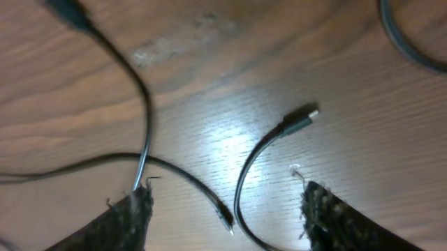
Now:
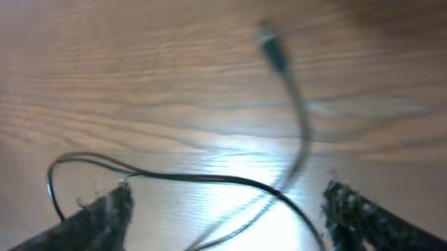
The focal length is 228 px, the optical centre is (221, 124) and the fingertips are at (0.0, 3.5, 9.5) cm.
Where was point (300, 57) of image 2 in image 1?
[97, 2]
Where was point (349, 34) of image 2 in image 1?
out of view
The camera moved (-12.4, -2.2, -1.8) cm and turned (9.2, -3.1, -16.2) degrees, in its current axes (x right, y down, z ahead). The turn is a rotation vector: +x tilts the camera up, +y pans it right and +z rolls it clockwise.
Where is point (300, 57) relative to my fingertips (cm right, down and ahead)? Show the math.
Same point in image 1: (97, 2)
Lens distortion: small
Without the rotation = (97, 2) rotated by (-9.2, 3.1, 16.2) degrees = (151, 23)
Disparity in x = 151 - 300 = -149 px
Pixels from centre = 151 - 221 = -70 px
Depth = (focal length * move right - pixels from centre * move ahead) / disparity = (228 * (-12.4) - (-70) * (-1.8)) / (-149) = (-2827.2 - 126) / (-149) = -2953.2 / (-149) = 19.8 cm
Right of the camera = (x - centre x) * depth / focal length = (300 - 221) * 19.8 / 228 = 6.9 cm
Down from the camera = (y - centre y) * depth / focal length = (57 - 124) * 19.8 / 228 = -5.8 cm
From the fingertips = (right, down, depth) - fingertips = (6.9, -5.8, 19.8) - (0.0, 3.5, 9.5) = (6.9, -9.3, 10.3) cm
Between the fingers? no
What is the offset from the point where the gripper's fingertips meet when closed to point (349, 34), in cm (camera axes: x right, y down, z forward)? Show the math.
Same point in image 1: out of view, so can't triangulate
Depth ≈ 18.0 cm
Right of the camera ≈ 10.3 cm
Down from the camera ≈ -7.2 cm
From the fingertips = (right, down, depth) - fingertips = (10.3, -7.2, 18.0) - (0.0, 3.5, 9.5) = (10.3, -10.7, 8.5) cm
Between the fingers? no
